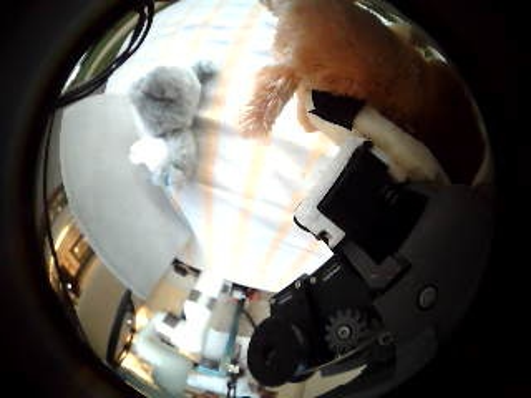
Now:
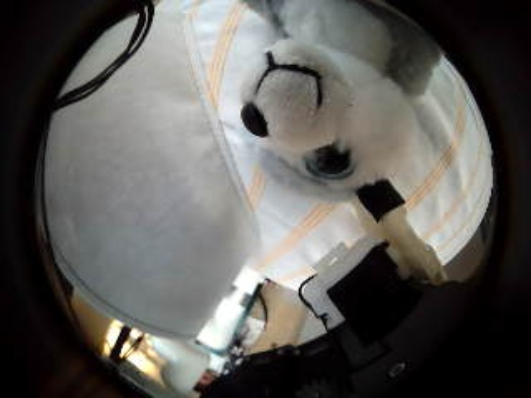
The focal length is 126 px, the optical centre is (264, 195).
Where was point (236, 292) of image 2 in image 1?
[201, 297]
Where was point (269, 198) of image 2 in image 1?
[183, 199]
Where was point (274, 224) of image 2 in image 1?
[194, 217]
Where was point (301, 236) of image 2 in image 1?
[209, 221]
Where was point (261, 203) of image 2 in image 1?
[182, 204]
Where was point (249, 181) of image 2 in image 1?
[172, 191]
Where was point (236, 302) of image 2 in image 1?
[202, 305]
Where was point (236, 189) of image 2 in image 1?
[167, 197]
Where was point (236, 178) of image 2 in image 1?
[166, 191]
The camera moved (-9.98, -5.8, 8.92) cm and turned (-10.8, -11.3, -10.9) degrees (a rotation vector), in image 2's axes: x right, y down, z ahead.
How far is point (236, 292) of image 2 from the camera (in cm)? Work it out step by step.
Match in image 1: (201, 297)
Lens distortion: too large to triangulate
Estimated depth: about 28.7 cm
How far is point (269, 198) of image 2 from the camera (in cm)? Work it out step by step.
Match in image 1: (183, 199)
Lens distortion: too large to triangulate
Estimated depth: about 12.6 cm
